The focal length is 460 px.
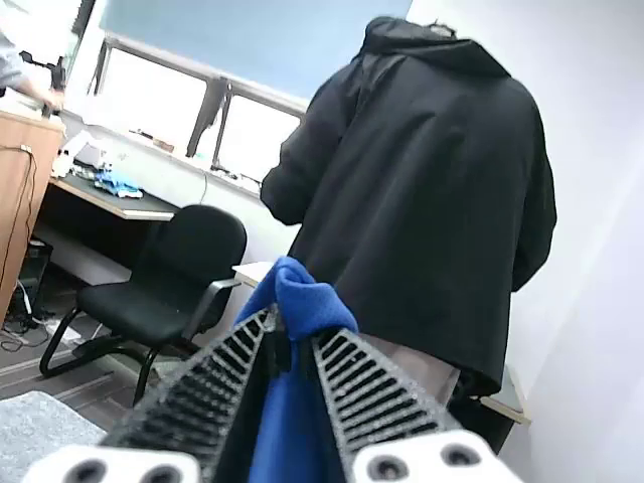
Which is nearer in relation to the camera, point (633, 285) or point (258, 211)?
point (633, 285)

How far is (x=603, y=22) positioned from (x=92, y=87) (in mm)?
2182

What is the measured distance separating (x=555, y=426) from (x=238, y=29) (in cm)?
192.4

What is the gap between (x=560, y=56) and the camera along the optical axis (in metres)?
1.445

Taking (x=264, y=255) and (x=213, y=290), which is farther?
(x=264, y=255)

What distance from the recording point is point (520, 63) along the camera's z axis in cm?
148.7

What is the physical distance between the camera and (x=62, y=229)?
2271 millimetres

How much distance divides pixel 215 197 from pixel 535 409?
1500mm

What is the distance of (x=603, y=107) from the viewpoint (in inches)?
54.95

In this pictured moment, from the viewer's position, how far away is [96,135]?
2.313 meters

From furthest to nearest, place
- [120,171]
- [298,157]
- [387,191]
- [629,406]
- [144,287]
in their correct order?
[120,171] → [144,287] → [629,406] → [298,157] → [387,191]

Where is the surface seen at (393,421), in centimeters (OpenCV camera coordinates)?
(1.5, 3.4, 8.4)

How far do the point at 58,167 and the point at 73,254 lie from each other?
592 millimetres

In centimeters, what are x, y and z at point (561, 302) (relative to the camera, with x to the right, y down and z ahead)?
(77.4, 20.5, 141.5)

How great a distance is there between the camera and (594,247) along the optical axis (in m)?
1.384

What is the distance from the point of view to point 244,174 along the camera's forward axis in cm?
210.5

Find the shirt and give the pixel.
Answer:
(298,302)

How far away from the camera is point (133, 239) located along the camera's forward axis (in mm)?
2152
